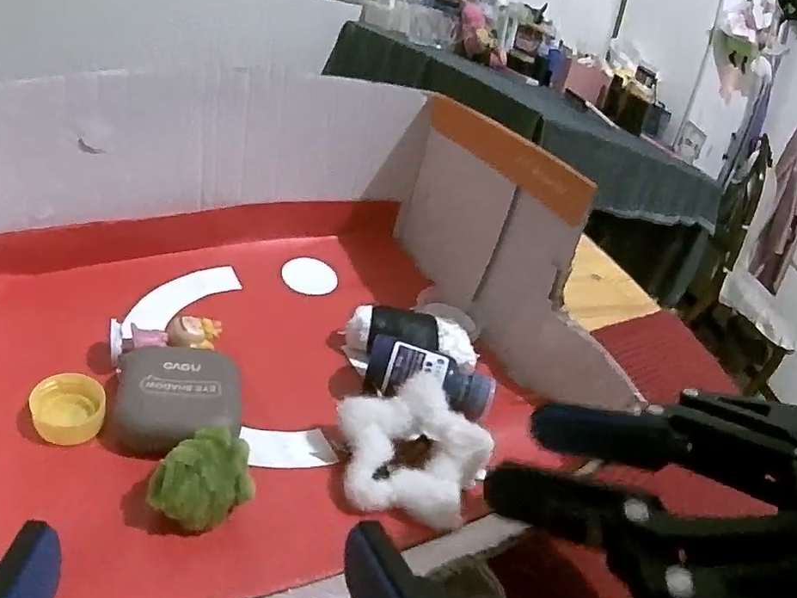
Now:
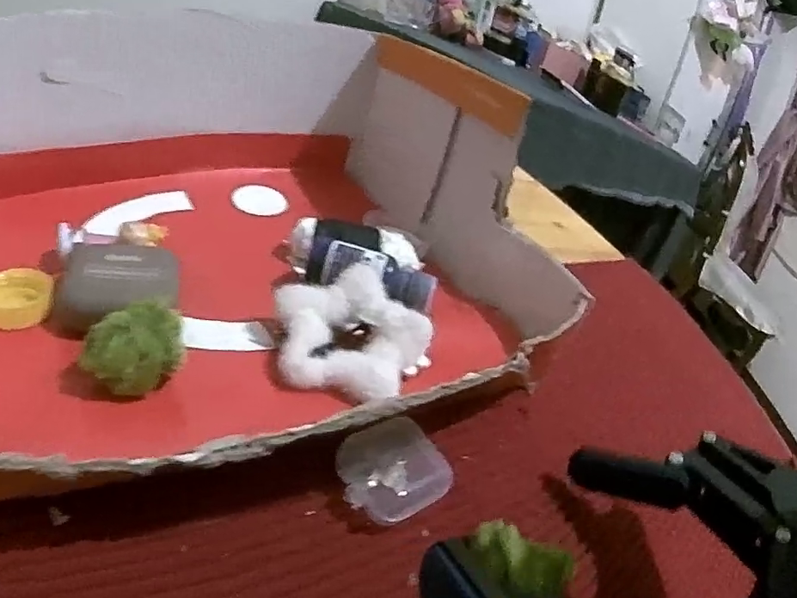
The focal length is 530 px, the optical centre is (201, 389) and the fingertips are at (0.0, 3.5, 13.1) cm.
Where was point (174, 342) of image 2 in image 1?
[243, 476]
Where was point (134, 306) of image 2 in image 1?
[201, 438]
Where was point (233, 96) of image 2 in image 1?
[279, 163]
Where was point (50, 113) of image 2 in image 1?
[87, 183]
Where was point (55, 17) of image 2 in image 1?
[89, 79]
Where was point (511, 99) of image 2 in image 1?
[576, 185]
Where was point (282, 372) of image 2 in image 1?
[347, 498]
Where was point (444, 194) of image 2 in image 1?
[499, 274]
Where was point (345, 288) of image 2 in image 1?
[408, 401]
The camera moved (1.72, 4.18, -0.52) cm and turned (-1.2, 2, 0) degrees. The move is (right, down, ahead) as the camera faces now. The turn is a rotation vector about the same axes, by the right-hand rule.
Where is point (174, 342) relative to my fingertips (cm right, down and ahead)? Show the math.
In image 1: (243, 476)
Lens distortion: small
With the camera's turn undone = (243, 476) rotated by (1.2, -2, 0) degrees = (224, 464)
Shift in y = 464 - 342 = 122 px
Pixels from centre = 464 - 389 = 75 px
Depth = (focal length * move down - pixels from centre * move ahead) / shift = (530 * 4.18 - 75 * (-0.52)) / 122 = (2215.4 - (-39)) / 122 = 2254.4 / 122 = 18.5 cm
Right of the camera = (x - centre x) * depth / focal length = (174 - 201) * 18.5 / 530 = -0.9 cm
Down from the camera = (y - centre y) * depth / focal length = (342 - 389) * 18.5 / 530 = -1.6 cm
From the fingertips = (right, down, depth) - fingertips = (-0.9, -1.6, 18.5) - (0.0, 3.5, 13.1) = (-0.9, -5.1, 5.4) cm
Between the fingers? no
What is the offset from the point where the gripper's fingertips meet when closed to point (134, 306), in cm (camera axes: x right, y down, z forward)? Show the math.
In image 1: (201, 438)
Lens distortion: small
With the camera's turn undone = (201, 438) rotated by (1.2, -2, 0) degrees = (183, 427)
Shift in y = 427 - 306 = 121 px
Pixels from centre = 427 - 389 = 38 px
Depth = (focal length * move down - pixels from centre * move ahead) / shift = (530 * 4.18 - 38 * (-0.52)) / 121 = (2215.4 - (-19.76)) / 121 = 2235.16 / 121 = 18.5 cm
Right of the camera = (x - centre x) * depth / focal length = (134 - 201) * 18.5 / 530 = -2.3 cm
Down from the camera = (y - centre y) * depth / focal length = (306 - 389) * 18.5 / 530 = -2.9 cm
From the fingertips = (right, down, depth) - fingertips = (-2.3, -2.9, 18.5) - (0.0, 3.5, 13.1) = (-2.3, -6.4, 5.4) cm
Between the fingers? no
